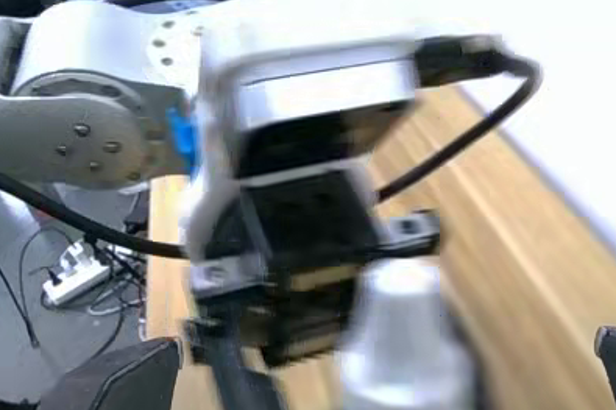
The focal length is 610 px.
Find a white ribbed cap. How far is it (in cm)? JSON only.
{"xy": [404, 365], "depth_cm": 12.1}
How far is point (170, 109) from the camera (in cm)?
22.4
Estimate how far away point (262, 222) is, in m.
0.159
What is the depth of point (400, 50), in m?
0.136
